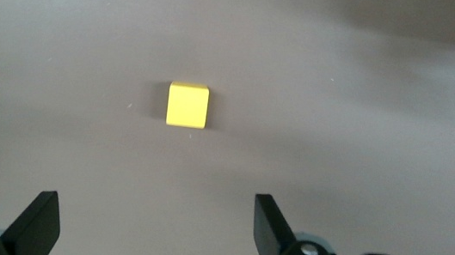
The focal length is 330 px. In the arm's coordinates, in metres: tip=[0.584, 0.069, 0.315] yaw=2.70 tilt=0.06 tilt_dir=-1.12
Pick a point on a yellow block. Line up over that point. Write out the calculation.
Yellow block: at (188, 99)
Where the gripper would land: (181, 111)
Offset right in the image ≈ 0.010 m
Offset up in the image ≈ 0.016 m
Image right, in the arm's axes = (cos(yaw), sin(yaw)) = (cos(2.70), sin(2.70)) = (-0.904, 0.427)
Image up, in the arm's axes = (-sin(yaw), cos(yaw)) = (-0.427, -0.904)
Move = offset right × image right + offset up × image up = 0.010 × (-0.904, 0.427) + 0.016 × (-0.427, -0.904) = (-0.016, -0.010) m
Goal = tip + move = (0.584, 0.069) + (-0.016, -0.010) = (0.568, 0.059) m
Length of the move = √((-0.016)² + (-0.010)²) = 0.019 m
Lined up before the move (within 0.02 m)? 0.019 < 0.02, so yes
